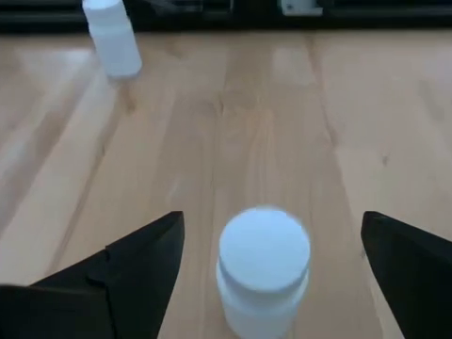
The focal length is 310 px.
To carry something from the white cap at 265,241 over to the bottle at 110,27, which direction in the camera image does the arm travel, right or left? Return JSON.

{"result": "left"}

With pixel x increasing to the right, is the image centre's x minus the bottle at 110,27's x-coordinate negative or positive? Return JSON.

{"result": "positive"}

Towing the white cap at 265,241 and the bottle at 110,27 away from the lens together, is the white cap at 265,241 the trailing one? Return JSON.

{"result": "yes"}

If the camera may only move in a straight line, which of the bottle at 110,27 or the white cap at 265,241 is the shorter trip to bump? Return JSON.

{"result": "the white cap"}

